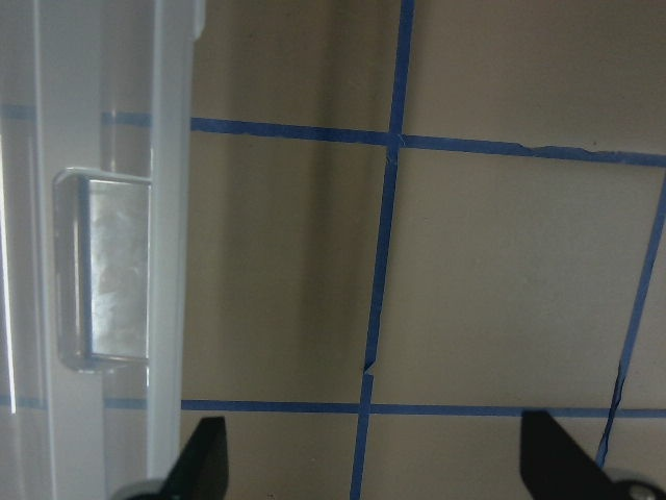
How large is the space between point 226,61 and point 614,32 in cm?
29.9

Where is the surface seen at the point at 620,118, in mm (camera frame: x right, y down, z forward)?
(232, -107, 391)

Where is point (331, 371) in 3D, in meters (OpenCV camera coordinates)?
(-0.003, 0.108, 0.430)

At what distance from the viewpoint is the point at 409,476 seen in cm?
46.5

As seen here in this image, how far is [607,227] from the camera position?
415mm

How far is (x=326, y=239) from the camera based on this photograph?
0.398 meters

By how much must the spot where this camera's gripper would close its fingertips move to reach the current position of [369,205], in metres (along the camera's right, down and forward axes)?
(0.017, -0.094, 0.234)

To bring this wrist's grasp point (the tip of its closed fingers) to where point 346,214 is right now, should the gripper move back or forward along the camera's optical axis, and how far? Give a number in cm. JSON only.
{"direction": "forward", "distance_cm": 23.4}

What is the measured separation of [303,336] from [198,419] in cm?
12.2

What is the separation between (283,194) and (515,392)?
281 mm

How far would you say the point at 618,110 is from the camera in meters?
0.390

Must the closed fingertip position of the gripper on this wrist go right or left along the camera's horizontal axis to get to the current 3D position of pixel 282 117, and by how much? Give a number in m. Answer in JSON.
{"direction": "left", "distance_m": 0.052}

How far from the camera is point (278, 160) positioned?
1.243 feet

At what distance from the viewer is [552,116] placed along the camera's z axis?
38.7 centimetres

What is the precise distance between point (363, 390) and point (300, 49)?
291mm

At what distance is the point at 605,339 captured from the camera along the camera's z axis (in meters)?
0.443

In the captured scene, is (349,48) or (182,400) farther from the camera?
(182,400)

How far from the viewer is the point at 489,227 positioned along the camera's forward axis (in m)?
0.407

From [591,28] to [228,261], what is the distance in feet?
1.111

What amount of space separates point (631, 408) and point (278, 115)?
1.404 feet

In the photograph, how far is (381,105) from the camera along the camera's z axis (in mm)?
374

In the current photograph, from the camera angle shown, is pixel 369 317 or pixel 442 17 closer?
pixel 442 17

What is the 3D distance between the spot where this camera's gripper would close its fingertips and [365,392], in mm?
287

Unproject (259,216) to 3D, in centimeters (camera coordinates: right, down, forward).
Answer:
(-6.1, -2.7, 38.9)
